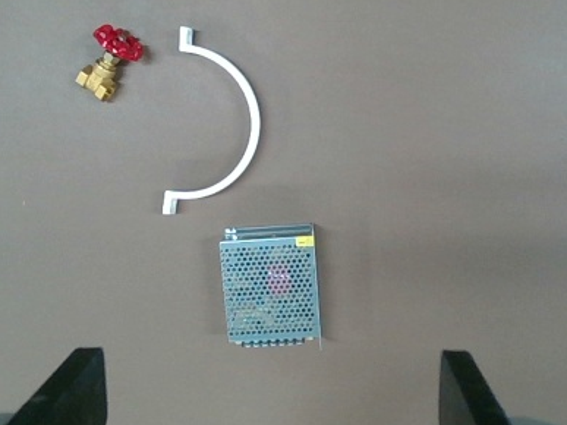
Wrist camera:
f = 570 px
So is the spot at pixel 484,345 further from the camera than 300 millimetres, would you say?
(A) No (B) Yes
B
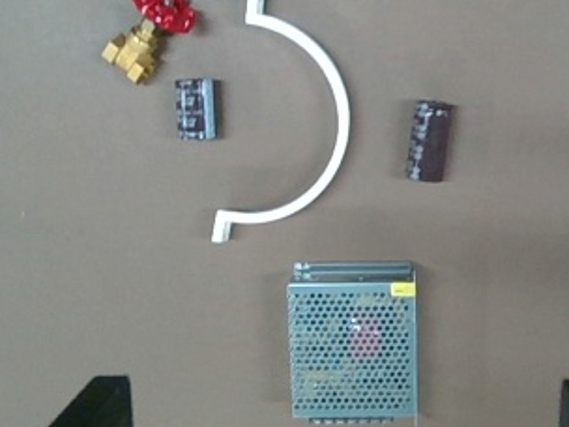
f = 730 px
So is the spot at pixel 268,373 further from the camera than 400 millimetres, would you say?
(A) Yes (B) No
A
